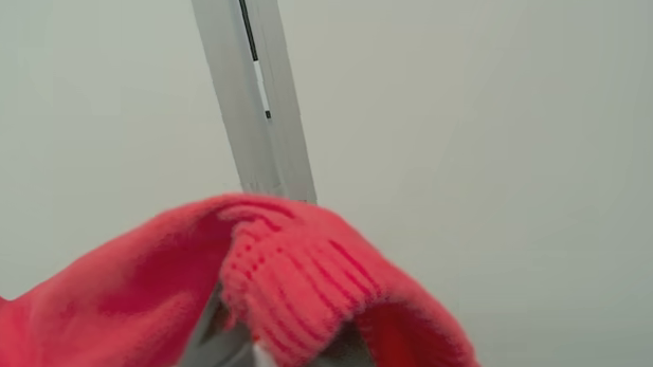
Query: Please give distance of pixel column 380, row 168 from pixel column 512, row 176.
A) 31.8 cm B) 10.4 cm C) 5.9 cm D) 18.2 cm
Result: B
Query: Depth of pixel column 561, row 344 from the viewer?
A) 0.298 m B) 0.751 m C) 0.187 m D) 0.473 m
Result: D
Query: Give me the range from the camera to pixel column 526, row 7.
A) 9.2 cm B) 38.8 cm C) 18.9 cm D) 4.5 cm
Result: B
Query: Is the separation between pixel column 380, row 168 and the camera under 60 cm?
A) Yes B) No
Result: A
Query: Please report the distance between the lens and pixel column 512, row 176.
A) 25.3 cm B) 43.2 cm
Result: B
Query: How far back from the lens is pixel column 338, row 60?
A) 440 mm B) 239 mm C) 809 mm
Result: A
